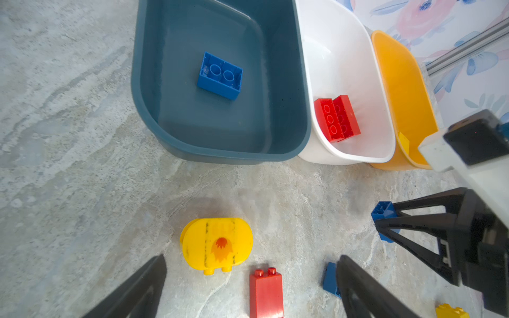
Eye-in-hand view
Query: If the robot picked up the blue lego at x=220, y=78, which horizontal direction would it need to carry it to reach the white tub at x=340, y=60?
Result: right
Query: Using the white tub at x=340, y=60 as the baseline, is the small red lego at x=266, y=283 closer to the camera or farther from it?
Result: closer
Query: Moving the blue lego at x=220, y=78 toward the small red lego at x=266, y=283: up or down, as seen in the picture?
Result: down
Query: The white tub at x=340, y=60 doesn't move, so does the blue lego at x=220, y=78 have to travel farther from the camera or closer to the camera to get to it?
Result: farther
Query: If the white tub at x=340, y=60 were slid to the small red lego at x=266, y=283, which way would it move in the image, down or up?
Result: down
Query: Determine whether the gripper fingers lie to the left or right of the small red lego at x=266, y=283 in image coordinates.
Result: left
